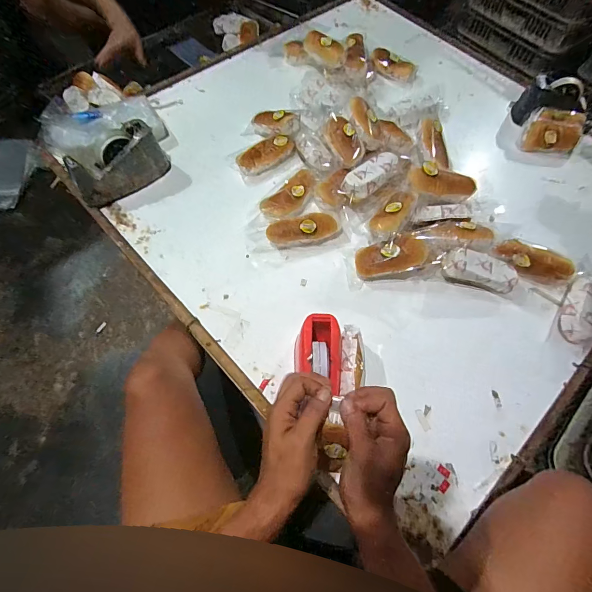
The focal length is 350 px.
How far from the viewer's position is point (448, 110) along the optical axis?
3.449ft

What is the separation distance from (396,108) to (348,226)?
1.457 feet

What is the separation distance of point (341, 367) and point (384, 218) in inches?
12.24

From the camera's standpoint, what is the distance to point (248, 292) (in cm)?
73.0

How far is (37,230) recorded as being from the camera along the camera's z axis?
4.226 feet

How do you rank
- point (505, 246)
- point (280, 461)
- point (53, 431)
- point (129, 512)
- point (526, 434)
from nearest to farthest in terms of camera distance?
1. point (280, 461)
2. point (129, 512)
3. point (526, 434)
4. point (505, 246)
5. point (53, 431)

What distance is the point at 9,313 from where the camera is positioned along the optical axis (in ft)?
3.30

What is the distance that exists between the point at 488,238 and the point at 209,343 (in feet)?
2.05

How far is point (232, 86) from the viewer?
989 mm

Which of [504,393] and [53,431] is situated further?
[53,431]

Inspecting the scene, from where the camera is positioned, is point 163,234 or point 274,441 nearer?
point 274,441

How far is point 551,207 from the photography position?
0.91 metres

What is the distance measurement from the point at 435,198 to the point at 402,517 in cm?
61.1

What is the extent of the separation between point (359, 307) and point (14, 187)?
1.23 metres

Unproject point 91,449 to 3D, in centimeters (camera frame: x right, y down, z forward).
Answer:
(-53.1, 39.8, 90.8)

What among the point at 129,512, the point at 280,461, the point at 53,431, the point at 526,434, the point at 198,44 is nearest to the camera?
the point at 280,461

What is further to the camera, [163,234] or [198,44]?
[198,44]

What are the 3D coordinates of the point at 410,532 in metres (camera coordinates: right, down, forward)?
(0.179, 0.370, 0.548)

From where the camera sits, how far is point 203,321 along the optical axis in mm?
694

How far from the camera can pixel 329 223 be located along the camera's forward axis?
772 mm

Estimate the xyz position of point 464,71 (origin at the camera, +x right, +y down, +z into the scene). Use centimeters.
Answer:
(54.3, -72.6, 113.2)

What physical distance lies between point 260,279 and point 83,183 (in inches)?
17.33

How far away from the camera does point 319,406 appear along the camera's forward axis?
0.35m
